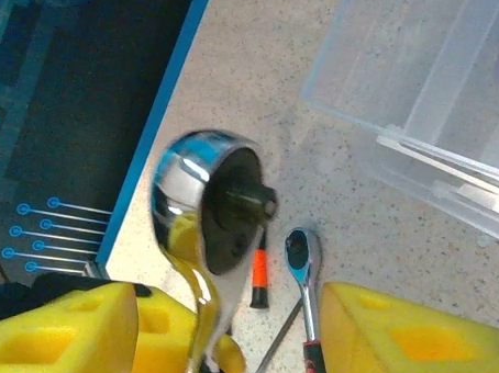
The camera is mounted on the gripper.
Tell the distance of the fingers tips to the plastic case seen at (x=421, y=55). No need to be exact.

approx. 11 in

